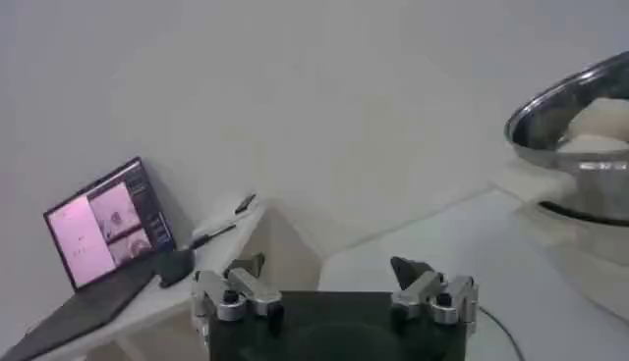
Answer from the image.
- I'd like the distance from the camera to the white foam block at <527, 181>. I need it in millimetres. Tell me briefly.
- It's roughly 322 millimeters from the lens.
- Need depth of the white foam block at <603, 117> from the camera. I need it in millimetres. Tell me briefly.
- I'd say 380 millimeters.
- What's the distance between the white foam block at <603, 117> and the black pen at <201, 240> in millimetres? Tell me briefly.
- It comes to 726 millimeters.
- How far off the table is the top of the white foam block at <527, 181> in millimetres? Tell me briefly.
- It reaches 202 millimeters.
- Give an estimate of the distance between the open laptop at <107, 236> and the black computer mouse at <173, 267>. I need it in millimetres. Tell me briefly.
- 386 millimeters
